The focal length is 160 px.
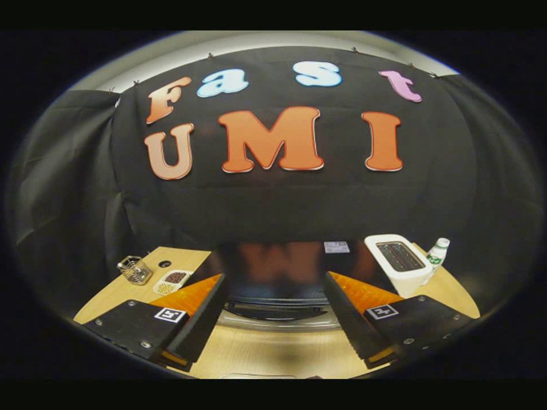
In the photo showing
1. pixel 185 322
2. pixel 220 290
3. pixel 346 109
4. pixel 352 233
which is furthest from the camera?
pixel 352 233

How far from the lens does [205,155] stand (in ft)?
1.918

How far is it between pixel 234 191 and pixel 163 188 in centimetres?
40.9

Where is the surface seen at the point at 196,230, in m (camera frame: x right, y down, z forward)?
(-0.394, 0.134, 0.724)

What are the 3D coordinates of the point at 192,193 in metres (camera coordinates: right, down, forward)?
(-0.376, -0.056, 0.655)

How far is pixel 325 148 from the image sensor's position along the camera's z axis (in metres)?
0.535

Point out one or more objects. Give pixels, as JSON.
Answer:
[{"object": "wire basket", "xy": [135, 270]}, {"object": "bottle", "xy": [437, 253]}, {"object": "wooden table", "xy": [271, 353]}, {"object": "white toaster", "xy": [401, 263]}]

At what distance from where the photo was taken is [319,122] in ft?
1.624

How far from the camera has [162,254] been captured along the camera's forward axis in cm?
55.2

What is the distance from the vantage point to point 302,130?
51.6 cm

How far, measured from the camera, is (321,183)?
0.588m

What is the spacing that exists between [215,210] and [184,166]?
25.9 centimetres

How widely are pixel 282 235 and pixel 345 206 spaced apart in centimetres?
30.9

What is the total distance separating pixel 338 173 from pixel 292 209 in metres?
0.251

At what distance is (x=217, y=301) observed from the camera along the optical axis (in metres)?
0.100

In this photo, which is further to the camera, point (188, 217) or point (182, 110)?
point (188, 217)

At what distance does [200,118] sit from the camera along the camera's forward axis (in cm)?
51.2

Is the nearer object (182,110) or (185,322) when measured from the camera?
(185,322)
